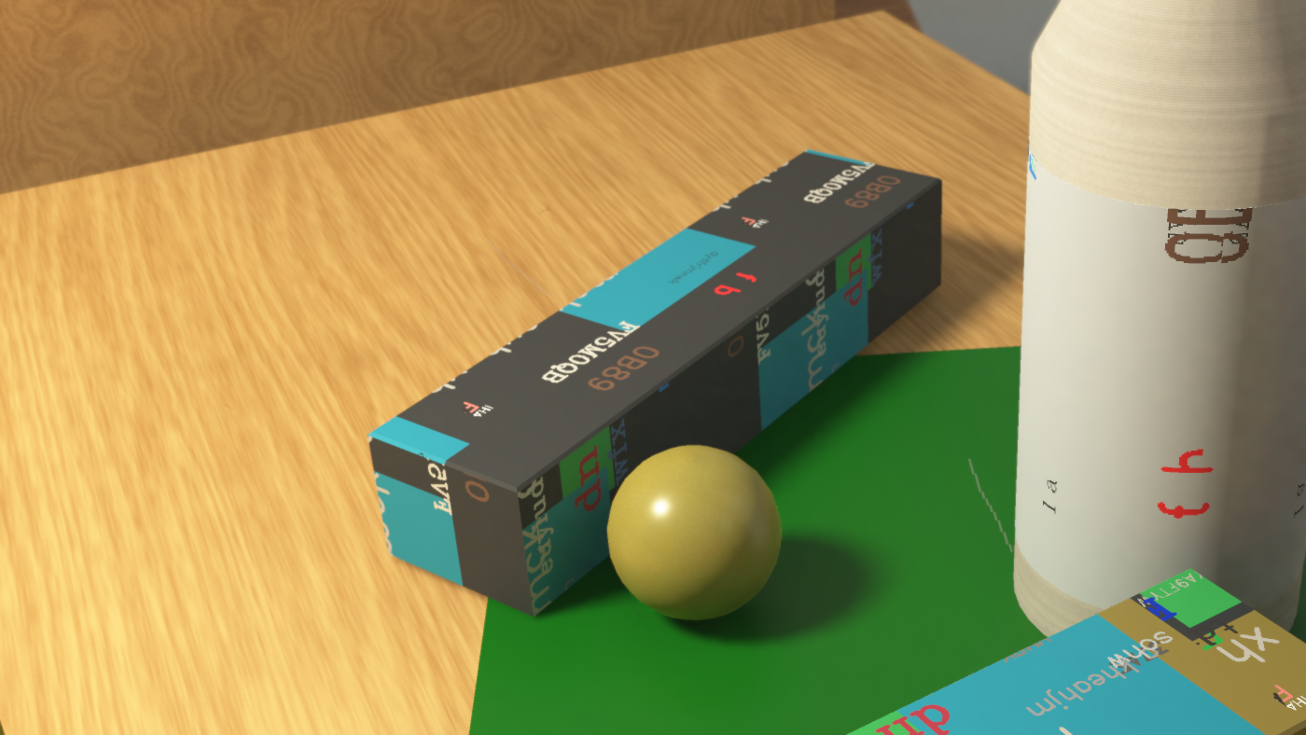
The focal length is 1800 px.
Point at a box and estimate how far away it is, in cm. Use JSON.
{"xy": [652, 373], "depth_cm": 44.4}
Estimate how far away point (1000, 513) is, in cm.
44.5
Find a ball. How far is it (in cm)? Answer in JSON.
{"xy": [694, 533], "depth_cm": 39.3}
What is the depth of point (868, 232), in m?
0.505
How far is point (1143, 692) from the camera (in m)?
0.332
